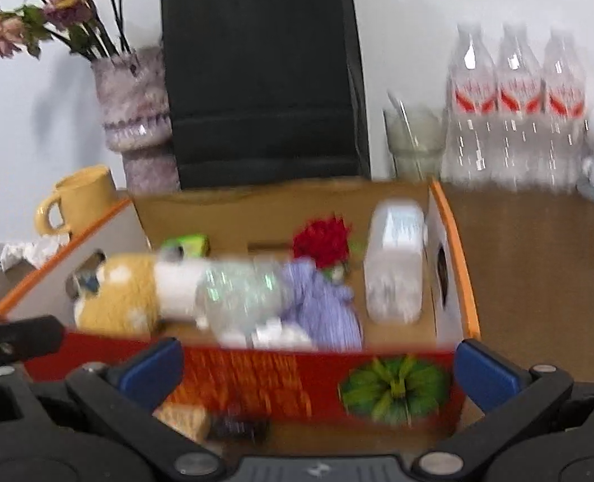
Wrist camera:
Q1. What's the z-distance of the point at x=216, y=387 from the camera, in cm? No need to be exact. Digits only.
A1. 22

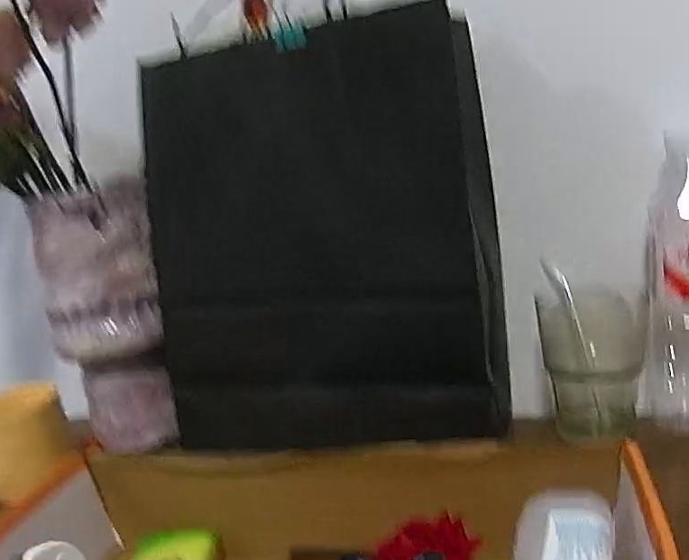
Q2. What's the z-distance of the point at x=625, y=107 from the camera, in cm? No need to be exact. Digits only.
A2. 47

